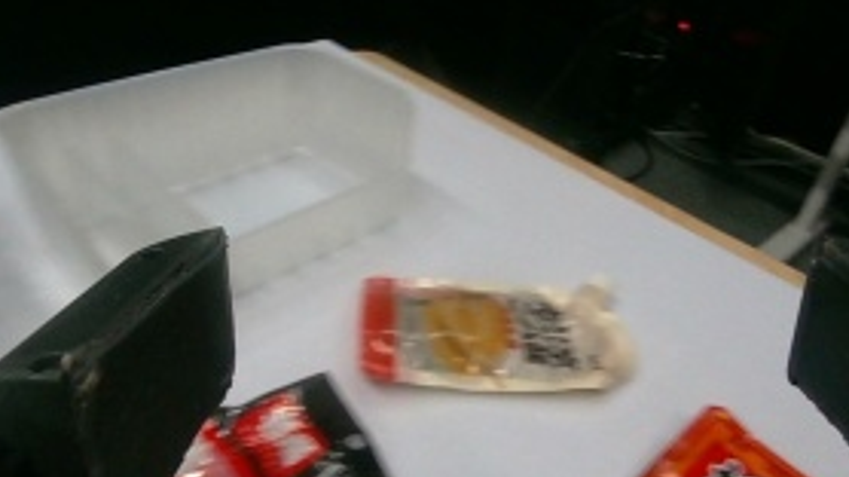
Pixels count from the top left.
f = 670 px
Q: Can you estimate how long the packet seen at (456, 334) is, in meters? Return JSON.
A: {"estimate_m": 0.160}
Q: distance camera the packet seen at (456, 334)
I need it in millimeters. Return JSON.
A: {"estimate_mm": 380}
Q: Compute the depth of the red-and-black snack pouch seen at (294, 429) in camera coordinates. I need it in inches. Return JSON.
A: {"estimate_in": 12.7}
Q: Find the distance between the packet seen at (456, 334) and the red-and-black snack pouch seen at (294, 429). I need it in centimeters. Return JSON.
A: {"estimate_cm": 10.5}
